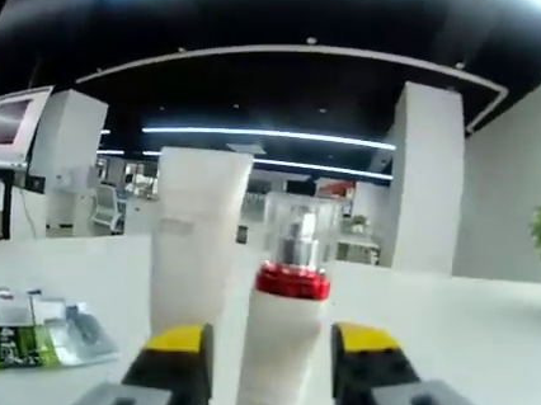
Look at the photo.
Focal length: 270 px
> Estimate the camera's range to point (69, 112). Round it.
131 inches
> Okay, point (118, 310) versus point (349, 340): which one's closer to the camera?
point (349, 340)
> From the camera's viewpoint, is point (323, 288) closer in than point (79, 339)? Yes or no?
yes
> how far is point (349, 340) from point (69, 112) in real life
Round it.
194 inches
